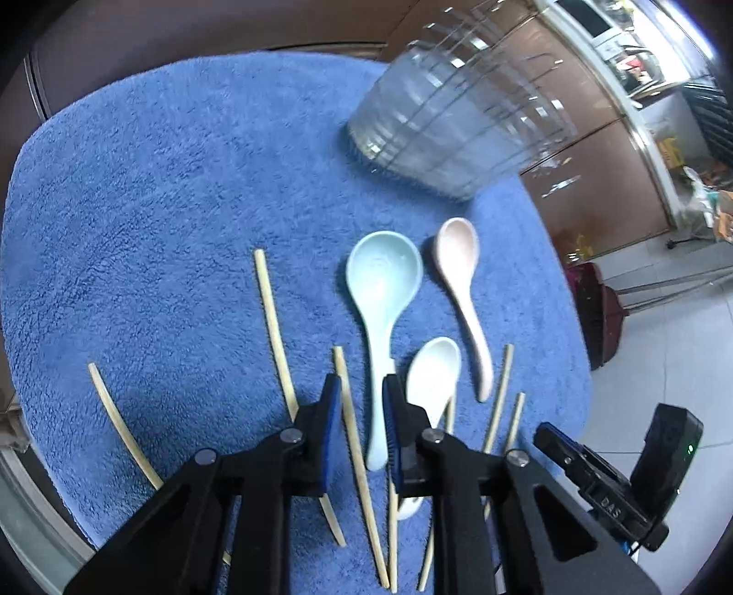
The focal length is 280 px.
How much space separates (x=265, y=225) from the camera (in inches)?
6.21

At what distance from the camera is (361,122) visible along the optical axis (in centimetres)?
17.8

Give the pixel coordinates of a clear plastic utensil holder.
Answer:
(453,114)

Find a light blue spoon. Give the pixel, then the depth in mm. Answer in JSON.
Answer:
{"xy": [382, 293], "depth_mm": 175}

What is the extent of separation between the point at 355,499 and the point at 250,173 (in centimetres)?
22.0

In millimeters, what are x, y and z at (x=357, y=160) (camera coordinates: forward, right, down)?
(200, -4, -116)

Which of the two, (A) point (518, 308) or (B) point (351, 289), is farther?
(A) point (518, 308)

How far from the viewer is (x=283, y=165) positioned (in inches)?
6.68

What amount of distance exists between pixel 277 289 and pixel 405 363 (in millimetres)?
95

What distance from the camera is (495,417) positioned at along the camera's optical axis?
0.21m

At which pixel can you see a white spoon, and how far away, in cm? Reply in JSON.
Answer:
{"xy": [433, 380], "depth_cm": 18.1}

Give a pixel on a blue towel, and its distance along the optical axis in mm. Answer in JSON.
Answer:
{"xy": [137, 192], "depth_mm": 121}

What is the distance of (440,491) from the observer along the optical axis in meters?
0.06

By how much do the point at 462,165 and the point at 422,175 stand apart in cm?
3.4

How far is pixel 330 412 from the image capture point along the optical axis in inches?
3.73

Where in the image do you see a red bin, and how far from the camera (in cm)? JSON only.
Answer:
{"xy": [600, 311], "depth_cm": 65.6}

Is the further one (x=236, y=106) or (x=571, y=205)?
(x=571, y=205)

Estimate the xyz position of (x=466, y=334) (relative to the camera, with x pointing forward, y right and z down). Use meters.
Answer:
(0.215, 0.083, 0.021)

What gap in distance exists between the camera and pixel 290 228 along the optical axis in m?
0.17

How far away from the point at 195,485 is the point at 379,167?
0.735ft

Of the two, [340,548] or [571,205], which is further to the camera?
[571,205]

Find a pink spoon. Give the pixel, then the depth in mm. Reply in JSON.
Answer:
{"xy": [463, 284], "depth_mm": 210}

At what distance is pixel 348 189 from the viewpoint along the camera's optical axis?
190mm
